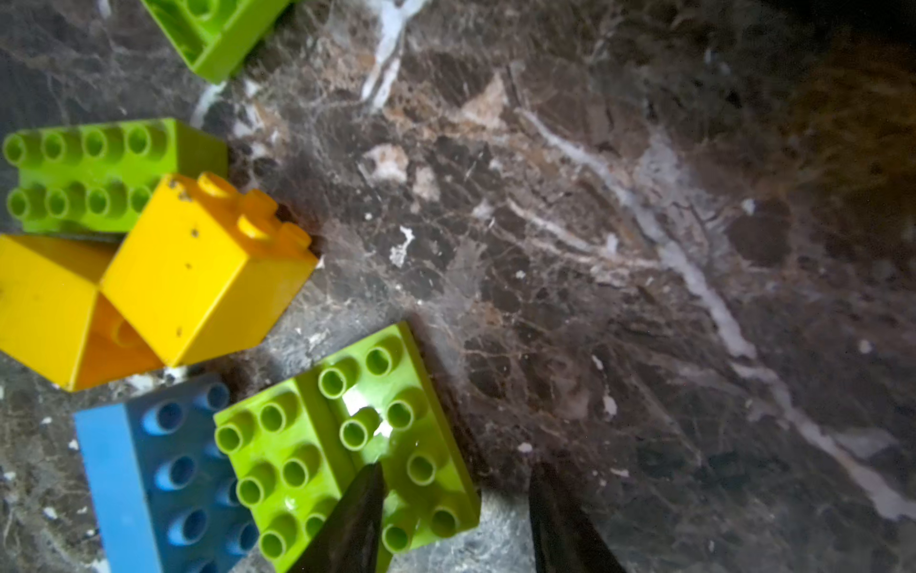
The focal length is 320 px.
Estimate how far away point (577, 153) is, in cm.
9.6
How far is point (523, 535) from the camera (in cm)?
10.5
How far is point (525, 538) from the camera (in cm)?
10.5
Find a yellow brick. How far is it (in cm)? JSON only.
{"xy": [211, 267], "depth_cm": 8.2}
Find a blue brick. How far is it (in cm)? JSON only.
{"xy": [176, 524], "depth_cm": 9.5}
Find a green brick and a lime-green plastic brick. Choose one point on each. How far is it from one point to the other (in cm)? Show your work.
Green brick: at (373, 378), depth ≈ 9.9 cm
Lime-green plastic brick: at (90, 170), depth ≈ 10.1 cm
Difference across the image ≈ 10.9 cm
Depth difference = 10.1 - 9.9 = 0.2 cm
Distance = √(difference across the image² + depth difference²) = √(10.9² + 0.2²) = 10.9 cm
